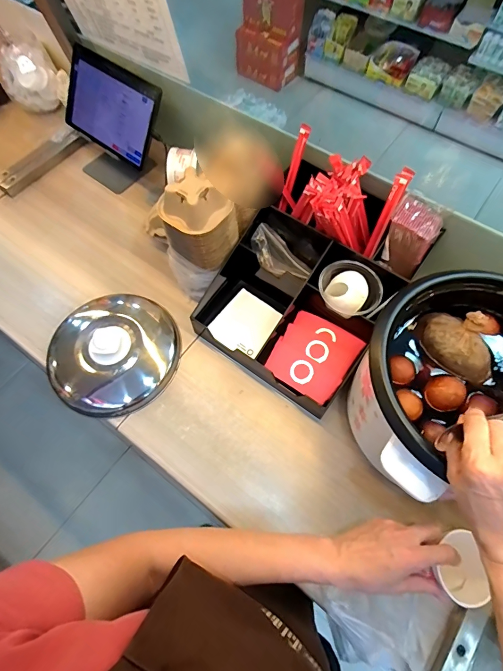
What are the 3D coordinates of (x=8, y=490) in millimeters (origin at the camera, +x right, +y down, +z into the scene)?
(-913, 584, 1381)

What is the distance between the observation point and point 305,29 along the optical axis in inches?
87.02

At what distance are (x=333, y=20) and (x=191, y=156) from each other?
205.4 cm

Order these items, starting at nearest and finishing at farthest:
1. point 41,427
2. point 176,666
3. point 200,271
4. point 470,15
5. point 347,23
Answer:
point 176,666 → point 200,271 → point 41,427 → point 470,15 → point 347,23

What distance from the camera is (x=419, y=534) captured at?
0.42 m

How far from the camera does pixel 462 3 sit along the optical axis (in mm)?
1792

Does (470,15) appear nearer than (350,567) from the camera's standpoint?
No

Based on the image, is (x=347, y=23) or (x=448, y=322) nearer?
(x=448, y=322)

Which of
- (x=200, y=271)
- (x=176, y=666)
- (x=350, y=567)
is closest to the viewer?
(x=176, y=666)

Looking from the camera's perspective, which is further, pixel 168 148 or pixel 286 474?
pixel 168 148

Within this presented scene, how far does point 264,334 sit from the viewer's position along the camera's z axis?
2.211 feet

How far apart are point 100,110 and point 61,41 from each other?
213mm

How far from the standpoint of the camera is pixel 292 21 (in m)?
2.14

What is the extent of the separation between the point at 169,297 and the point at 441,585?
789 mm

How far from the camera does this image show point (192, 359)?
0.68 m

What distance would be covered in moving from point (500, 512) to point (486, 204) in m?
2.14

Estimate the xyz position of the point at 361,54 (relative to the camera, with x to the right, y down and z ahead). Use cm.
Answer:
(64.3, -164.3, 214.8)

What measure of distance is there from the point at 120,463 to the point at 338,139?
229.4 centimetres

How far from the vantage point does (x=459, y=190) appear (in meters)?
2.08

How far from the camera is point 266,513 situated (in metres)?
0.57

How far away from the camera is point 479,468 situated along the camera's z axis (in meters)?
0.31

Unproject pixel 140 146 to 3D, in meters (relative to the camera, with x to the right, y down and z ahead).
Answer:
(-0.235, -0.400, 0.780)

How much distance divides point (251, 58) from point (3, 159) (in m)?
1.89
